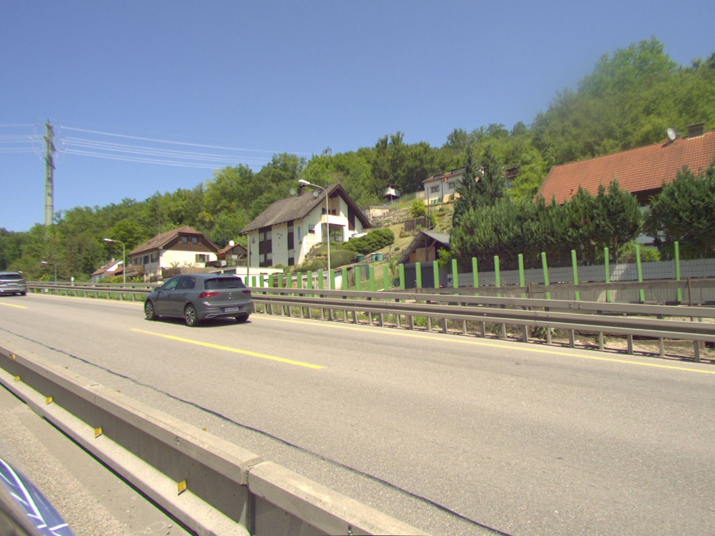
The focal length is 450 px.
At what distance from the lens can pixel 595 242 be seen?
54.3 feet

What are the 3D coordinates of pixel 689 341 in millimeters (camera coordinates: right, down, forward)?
(6164, 1328, 8025)

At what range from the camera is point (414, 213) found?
67.7 metres

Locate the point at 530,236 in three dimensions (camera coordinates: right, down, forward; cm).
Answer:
(712, -125, 1810)

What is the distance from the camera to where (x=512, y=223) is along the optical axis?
1906 centimetres

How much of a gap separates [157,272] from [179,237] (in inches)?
238

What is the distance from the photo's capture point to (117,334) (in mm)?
11549

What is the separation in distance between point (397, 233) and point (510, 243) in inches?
1813

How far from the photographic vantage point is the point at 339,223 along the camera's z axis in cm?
5668

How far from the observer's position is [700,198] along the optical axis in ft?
46.5

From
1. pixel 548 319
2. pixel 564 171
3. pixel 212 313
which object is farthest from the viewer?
pixel 564 171

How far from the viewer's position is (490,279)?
2035 centimetres

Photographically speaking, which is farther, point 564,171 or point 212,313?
point 564,171

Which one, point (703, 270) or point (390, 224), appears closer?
point (703, 270)

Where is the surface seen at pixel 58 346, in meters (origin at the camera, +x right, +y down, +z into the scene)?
(-6.37, 1.64, 9.80)

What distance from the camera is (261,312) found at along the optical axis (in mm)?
11601

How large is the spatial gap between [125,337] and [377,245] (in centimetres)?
4411

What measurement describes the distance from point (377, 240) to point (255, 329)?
42.7 metres

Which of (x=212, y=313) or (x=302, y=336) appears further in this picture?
(x=212, y=313)

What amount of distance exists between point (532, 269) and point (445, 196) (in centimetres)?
5535

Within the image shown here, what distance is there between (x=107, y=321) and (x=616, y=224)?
59.7 feet

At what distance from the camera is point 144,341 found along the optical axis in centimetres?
1026

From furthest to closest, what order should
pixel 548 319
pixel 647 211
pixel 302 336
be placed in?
pixel 647 211, pixel 302 336, pixel 548 319
